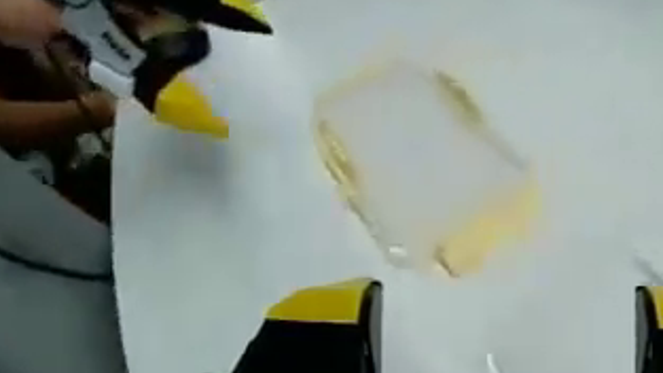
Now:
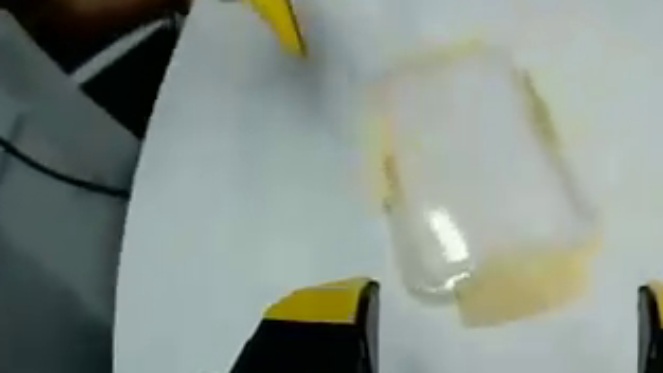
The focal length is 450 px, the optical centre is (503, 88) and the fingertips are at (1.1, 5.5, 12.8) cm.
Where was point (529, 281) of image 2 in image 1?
[487, 228]
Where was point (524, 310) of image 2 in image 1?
[488, 253]
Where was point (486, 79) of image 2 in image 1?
[407, 86]
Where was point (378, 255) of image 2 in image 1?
[356, 243]
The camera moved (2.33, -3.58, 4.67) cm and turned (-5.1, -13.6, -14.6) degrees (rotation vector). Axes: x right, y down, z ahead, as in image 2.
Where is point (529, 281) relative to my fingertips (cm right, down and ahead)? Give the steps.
Match in image 1: (487, 228)
Lens distortion: too large to triangulate
Depth: about 20.7 cm
Right of the camera: about 1.3 cm
Down from the camera: about 9.5 cm
From the fingertips = (right, down, depth) - fingertips = (1.3, 9.5, 20.7) - (1.1, 5.5, 12.8) = (0.2, 4.0, 7.9) cm
Would closing now pinch that exact spot? no
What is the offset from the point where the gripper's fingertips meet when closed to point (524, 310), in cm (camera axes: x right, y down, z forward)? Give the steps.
Match in image 1: (488, 253)
Lens distortion: too large to triangulate
Depth: about 19.9 cm
Right of the camera: about 1.0 cm
Down from the camera: about 10.7 cm
From the fingertips = (right, down, depth) - fingertips = (1.0, 10.7, 19.9) - (1.1, 5.5, 12.8) = (-0.1, 5.2, 7.1) cm
Would closing now pinch that exact spot? no
